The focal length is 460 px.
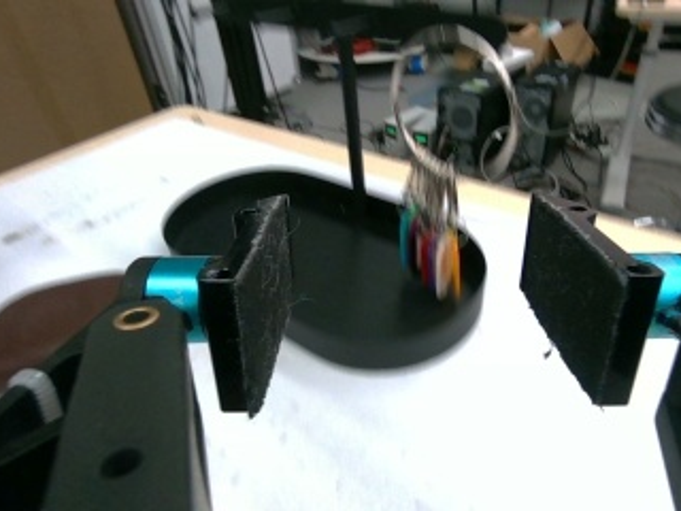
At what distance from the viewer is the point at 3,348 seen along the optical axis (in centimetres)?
32.0

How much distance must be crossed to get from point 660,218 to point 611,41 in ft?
4.866

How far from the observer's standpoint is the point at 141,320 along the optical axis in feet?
0.243

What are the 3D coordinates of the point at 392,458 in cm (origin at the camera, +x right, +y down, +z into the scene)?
(2.9, 11.2, 25.2)

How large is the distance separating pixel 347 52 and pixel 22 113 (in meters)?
1.790

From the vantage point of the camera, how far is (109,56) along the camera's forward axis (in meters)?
1.806

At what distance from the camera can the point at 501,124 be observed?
1.624 meters

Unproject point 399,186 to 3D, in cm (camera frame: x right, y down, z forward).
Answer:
(6.4, -7.5, 50.2)

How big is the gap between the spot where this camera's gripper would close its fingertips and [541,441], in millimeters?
192

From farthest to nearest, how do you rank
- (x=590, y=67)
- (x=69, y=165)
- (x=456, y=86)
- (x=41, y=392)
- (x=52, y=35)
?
1. (x=590, y=67)
2. (x=52, y=35)
3. (x=456, y=86)
4. (x=69, y=165)
5. (x=41, y=392)

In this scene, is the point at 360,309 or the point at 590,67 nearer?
the point at 360,309

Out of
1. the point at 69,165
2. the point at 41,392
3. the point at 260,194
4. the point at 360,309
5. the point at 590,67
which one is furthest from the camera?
the point at 590,67

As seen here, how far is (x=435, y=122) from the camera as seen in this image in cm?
177.2

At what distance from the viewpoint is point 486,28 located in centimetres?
25.6

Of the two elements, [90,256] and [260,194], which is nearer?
[90,256]

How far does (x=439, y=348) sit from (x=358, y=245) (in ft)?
0.462

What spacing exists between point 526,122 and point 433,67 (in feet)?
4.571

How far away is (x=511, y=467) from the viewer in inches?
9.44

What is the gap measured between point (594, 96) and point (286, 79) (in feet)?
5.038

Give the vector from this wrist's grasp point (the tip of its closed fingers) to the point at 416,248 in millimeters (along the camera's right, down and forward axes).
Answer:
(38, -12, 217)

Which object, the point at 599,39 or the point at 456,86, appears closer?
the point at 456,86

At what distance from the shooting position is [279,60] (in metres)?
2.287

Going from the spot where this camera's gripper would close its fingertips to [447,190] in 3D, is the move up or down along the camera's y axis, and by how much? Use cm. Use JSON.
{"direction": "up", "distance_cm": 4.7}

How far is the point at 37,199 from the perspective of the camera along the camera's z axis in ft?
1.792

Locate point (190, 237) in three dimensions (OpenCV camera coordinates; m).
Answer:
(-0.140, -0.017, 0.444)

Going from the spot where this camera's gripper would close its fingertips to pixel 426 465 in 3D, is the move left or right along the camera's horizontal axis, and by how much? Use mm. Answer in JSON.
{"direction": "right", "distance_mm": 30}

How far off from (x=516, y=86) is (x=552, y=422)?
1.536 meters
